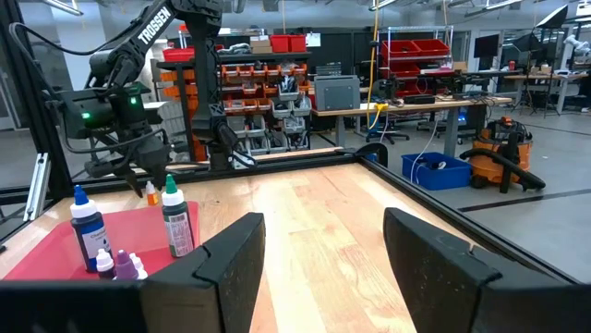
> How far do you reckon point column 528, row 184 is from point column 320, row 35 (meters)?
around 2.51 m
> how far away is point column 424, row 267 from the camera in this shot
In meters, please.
around 0.08 m
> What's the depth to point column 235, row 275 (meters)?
around 0.07 m
